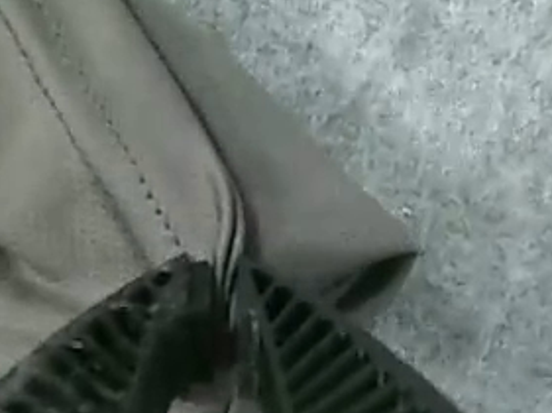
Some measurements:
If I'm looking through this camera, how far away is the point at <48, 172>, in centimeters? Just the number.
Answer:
14.0
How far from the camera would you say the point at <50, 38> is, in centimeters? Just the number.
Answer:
14.1
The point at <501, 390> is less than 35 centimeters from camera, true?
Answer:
yep
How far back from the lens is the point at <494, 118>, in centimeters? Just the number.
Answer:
15.9
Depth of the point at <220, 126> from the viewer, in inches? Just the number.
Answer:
5.7
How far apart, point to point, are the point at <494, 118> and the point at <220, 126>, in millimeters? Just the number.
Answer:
50
